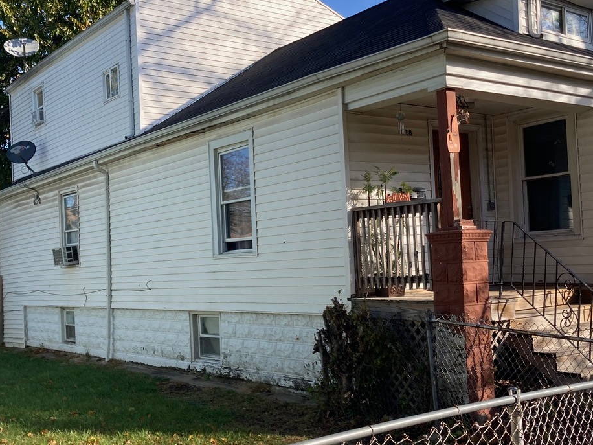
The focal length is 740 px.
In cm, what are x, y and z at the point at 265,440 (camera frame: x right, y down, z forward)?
(-30, 209, 700)

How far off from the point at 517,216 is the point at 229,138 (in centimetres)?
449

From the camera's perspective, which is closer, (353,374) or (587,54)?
(353,374)

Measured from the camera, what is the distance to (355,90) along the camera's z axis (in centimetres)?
875

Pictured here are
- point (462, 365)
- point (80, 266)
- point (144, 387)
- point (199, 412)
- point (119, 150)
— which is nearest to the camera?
point (462, 365)

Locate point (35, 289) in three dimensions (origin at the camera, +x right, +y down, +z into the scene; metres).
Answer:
(-6.16, 1.60, 17.74)

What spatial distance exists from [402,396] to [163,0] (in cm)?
1097

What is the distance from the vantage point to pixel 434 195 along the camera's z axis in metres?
10.7

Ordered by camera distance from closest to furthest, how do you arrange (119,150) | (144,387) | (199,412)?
(199,412) → (144,387) → (119,150)

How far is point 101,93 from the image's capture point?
16.5 meters

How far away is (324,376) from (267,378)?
7.92 ft

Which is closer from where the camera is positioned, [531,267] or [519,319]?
[519,319]

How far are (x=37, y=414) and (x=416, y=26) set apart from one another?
656 cm

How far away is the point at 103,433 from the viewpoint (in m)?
7.56

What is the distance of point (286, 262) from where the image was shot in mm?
9981

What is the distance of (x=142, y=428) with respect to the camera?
770 centimetres

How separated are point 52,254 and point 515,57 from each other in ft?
38.8

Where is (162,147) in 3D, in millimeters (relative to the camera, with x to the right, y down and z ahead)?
(-2251, -1259, 12582)

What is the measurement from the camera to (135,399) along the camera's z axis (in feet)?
31.2

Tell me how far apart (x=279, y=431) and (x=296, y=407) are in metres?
1.17

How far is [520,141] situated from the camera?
10997mm

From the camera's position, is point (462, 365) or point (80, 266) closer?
point (462, 365)

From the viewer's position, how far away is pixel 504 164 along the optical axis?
11.2 meters
